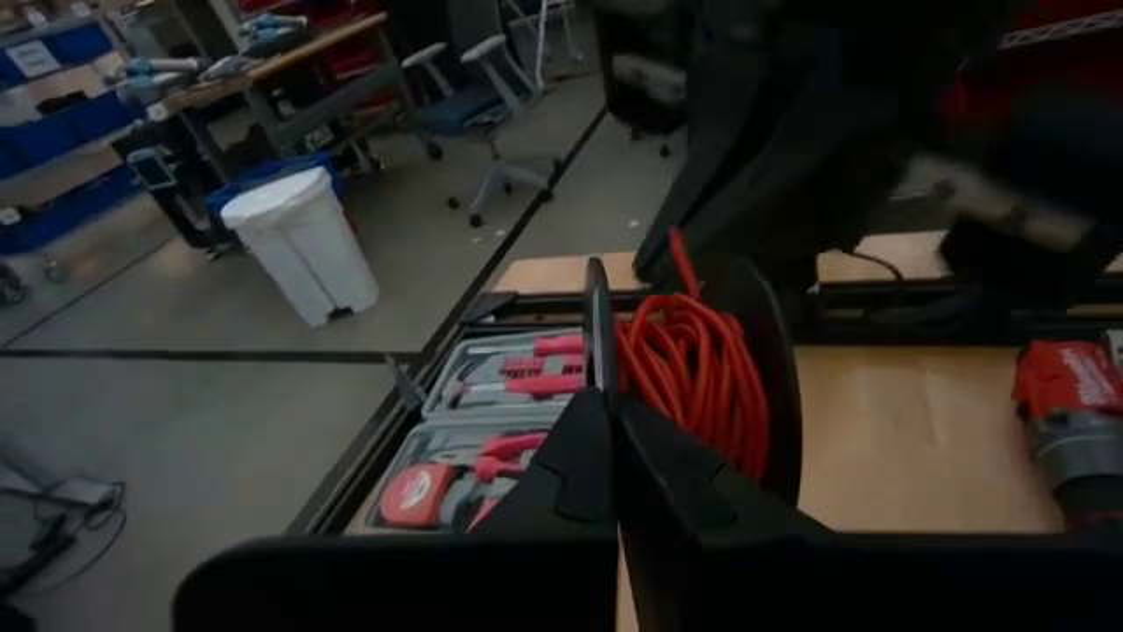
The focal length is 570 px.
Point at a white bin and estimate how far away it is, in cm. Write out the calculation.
Position in the image: (286, 218)
Edge pixels: (270, 183), (327, 315)
Size in the image = √((327 - 270)² + (315 - 183)²) = 144 px
Physical size ≈ 62.1 cm
Distance from the camera = focal length × physical size / size in the image = 570 × 62.1 / 144 = 245.8 cm
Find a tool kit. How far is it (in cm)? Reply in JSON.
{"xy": [458, 466], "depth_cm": 50.6}
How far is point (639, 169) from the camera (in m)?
2.979
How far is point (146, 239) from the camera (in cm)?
473.4
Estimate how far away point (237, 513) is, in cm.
177.4
